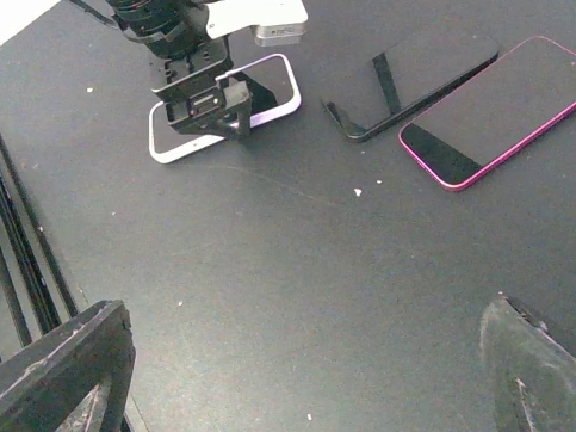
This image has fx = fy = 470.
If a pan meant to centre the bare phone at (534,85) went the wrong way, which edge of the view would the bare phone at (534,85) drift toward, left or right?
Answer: right
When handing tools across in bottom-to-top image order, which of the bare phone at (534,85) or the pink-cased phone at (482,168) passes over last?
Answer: the bare phone
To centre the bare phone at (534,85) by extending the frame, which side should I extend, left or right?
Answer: right
